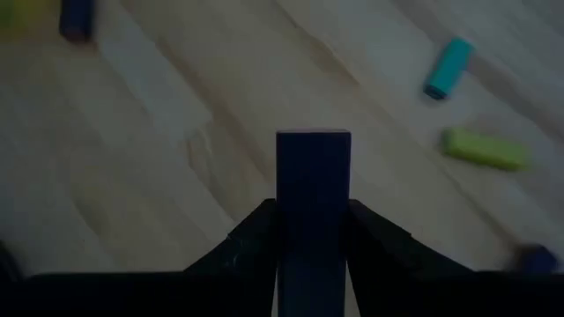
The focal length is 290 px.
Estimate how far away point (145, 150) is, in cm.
26.0
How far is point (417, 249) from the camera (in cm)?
6.7
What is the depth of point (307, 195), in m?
0.095
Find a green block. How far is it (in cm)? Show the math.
Location: (490, 151)
Edges: (443, 139), (527, 160)
Size in pixels = √((527 − 443)² + (160 − 139)²) = 87 px
Actual size ≈ 8.0 cm
Distance = focal length × actual size ÷ size in pixels = 290 × 8.0 ÷ 87 = 26.7 cm
